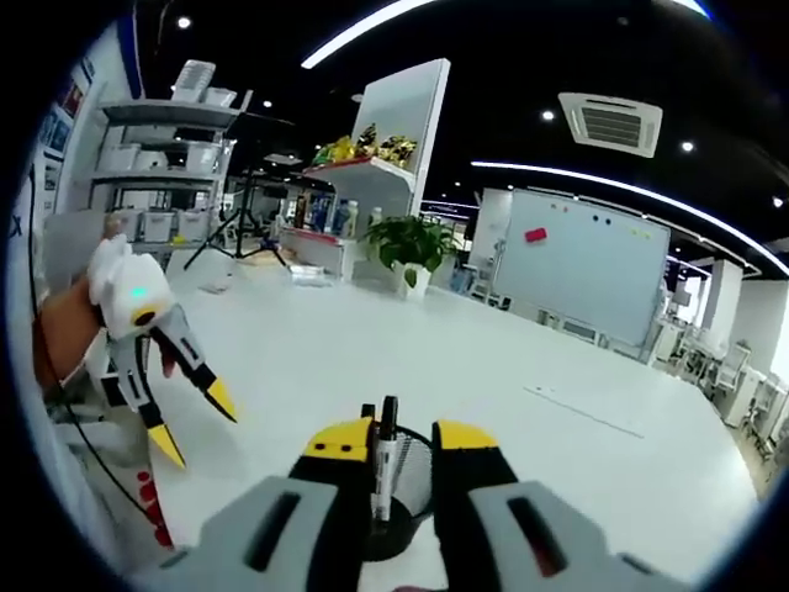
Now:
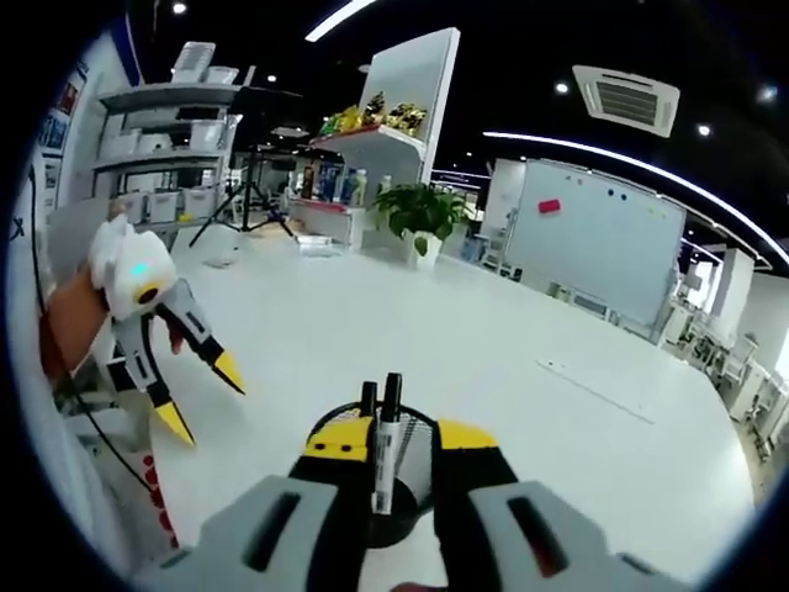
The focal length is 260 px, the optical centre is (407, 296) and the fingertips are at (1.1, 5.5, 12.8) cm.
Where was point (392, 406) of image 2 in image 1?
[389, 425]
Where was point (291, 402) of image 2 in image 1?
[284, 429]
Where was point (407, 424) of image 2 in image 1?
[403, 443]
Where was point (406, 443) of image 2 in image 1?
[402, 462]
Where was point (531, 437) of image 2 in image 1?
[524, 456]
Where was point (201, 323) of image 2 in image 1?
[195, 350]
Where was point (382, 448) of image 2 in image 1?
[380, 464]
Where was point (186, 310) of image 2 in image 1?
[180, 335]
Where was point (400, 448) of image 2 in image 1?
[396, 466]
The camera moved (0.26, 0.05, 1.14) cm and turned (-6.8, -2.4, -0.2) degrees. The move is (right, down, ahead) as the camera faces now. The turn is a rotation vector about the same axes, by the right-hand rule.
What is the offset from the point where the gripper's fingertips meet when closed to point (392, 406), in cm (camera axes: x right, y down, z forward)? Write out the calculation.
Match in image 1: (389, 425)
Lens distortion: too large to triangulate
Depth ≈ 15.7 cm
Right of the camera ≈ -1.0 cm
Down from the camera ≈ 7.1 cm
Offset = (right, down, depth) - fingertips = (-1.0, 7.1, 15.7) - (1.1, 5.5, 12.8) = (-2.1, 1.6, 2.9) cm
If I closed now, would that point be between the fingertips? no
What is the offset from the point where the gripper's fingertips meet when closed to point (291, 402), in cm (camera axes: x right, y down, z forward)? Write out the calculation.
Match in image 1: (284, 429)
Lens distortion: too large to triangulate
Depth ≈ 25.8 cm
Right of the camera ≈ -13.3 cm
Down from the camera ≈ 12.1 cm
Offset = (right, down, depth) - fingertips = (-13.3, 12.1, 25.8) - (1.1, 5.5, 12.8) = (-14.4, 6.6, 13.0) cm
If I closed now, would that point be between the fingertips? no
